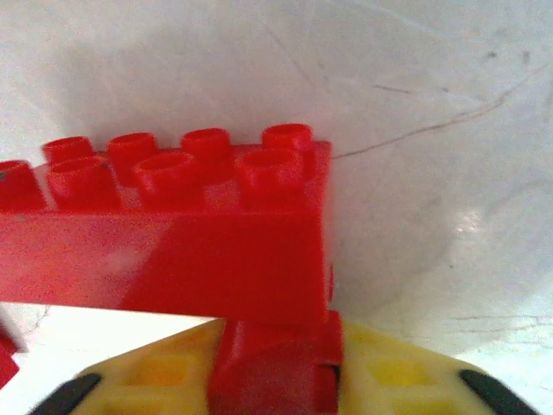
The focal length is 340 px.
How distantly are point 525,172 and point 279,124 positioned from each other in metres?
0.05

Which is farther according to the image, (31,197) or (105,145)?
(105,145)

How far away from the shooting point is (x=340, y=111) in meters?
0.07

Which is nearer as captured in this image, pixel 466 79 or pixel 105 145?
pixel 466 79

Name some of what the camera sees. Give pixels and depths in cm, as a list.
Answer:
- small red lego [276,367]: 6.1 cm
- bigger red brick [174,234]: 4.8 cm

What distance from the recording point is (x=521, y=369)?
8.5cm

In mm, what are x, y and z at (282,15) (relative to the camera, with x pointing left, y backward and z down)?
(-2, -60, -34)

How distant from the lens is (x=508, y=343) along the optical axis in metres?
0.08

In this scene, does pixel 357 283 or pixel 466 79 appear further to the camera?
pixel 357 283

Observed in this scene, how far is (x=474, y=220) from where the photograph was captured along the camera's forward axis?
2.74 inches

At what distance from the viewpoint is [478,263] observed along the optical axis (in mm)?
74

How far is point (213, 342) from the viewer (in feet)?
0.24

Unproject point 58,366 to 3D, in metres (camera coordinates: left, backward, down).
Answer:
(0.080, -0.126, 0.059)

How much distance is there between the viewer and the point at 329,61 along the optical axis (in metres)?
0.06

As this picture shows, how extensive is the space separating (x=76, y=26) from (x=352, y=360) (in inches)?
3.40

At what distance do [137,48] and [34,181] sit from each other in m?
0.03

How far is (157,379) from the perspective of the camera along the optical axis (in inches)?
2.81
